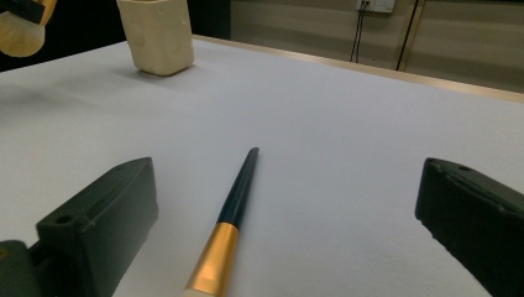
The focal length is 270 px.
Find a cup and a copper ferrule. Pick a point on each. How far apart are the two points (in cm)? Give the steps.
Cup: pixel (155, 19), depth ≈ 37.7 cm
Copper ferrule: pixel (211, 272), depth ≈ 15.2 cm
Difference in the image plane ≈ 28.0 cm
Depth difference = 37.7 - 15.2 = 22.5 cm
Total distance = √(difference in the image plane² + depth difference²) = √(28.0² + 22.5²) = 35.9 cm
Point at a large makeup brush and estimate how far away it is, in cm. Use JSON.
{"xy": [24, 20], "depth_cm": 30.8}
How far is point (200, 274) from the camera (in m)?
0.151
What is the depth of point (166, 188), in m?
0.227
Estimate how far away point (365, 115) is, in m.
0.324
